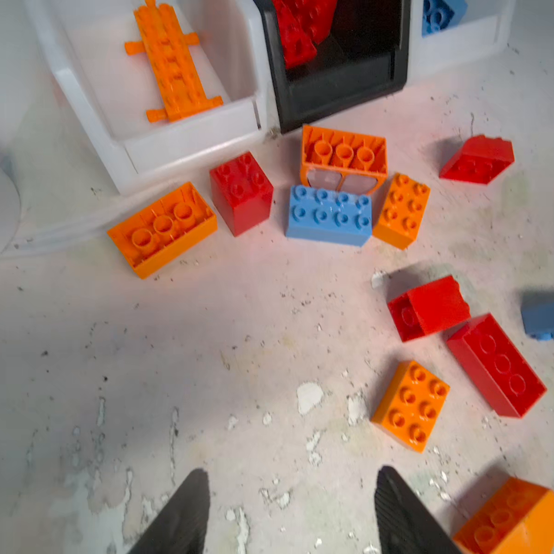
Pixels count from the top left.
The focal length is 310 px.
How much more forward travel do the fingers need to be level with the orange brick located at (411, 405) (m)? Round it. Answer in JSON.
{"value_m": 0.09}
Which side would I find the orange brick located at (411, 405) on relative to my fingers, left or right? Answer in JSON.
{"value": "right"}
